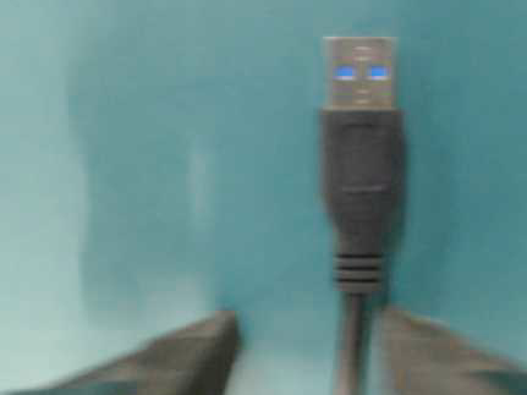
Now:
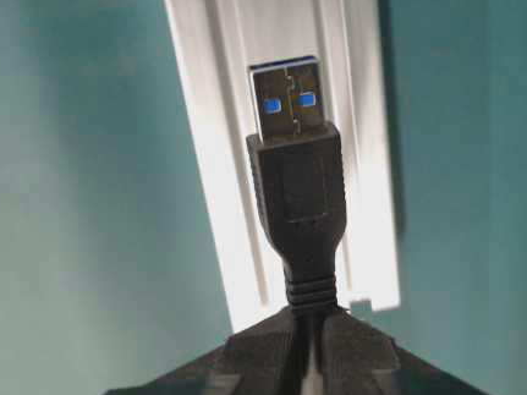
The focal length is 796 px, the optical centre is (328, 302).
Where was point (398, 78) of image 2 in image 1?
out of view
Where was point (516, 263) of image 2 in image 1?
out of view
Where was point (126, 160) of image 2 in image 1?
out of view
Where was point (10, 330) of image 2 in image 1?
out of view
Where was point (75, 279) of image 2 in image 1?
out of view
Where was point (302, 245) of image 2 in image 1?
moved
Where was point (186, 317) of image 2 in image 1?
out of view
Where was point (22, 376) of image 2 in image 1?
out of view
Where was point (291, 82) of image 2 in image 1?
moved
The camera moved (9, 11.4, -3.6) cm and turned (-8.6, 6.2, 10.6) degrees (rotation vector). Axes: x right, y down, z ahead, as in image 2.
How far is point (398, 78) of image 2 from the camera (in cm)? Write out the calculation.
Same point in image 1: out of view, so can't triangulate
Depth by eye: about 26.9 cm
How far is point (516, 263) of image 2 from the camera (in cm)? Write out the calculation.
Same point in image 1: out of view, so can't triangulate
Depth by eye: about 31.7 cm
